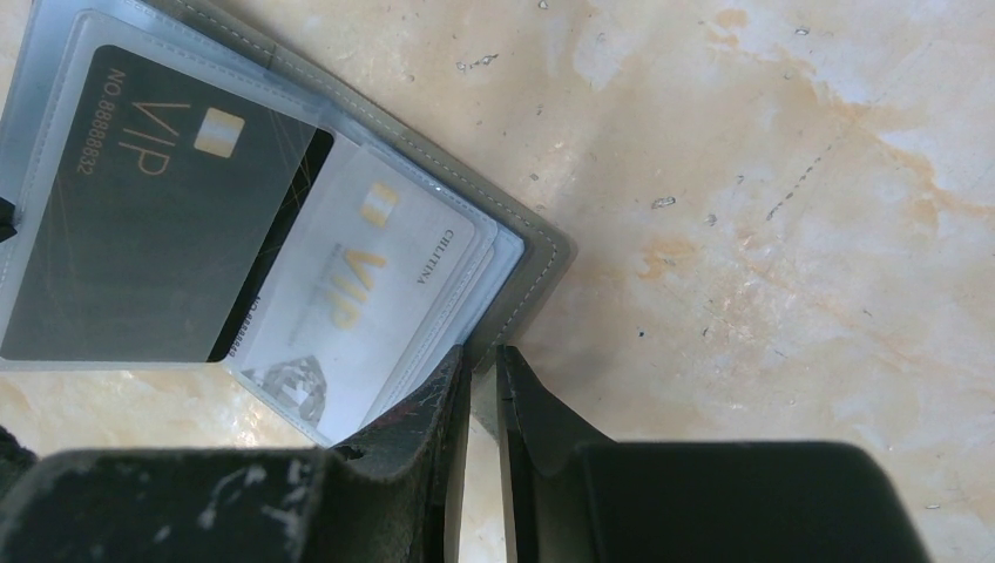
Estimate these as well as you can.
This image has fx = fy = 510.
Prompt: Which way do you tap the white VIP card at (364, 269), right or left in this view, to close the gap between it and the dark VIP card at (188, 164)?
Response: left

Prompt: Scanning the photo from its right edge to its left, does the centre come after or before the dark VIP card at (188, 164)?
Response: before

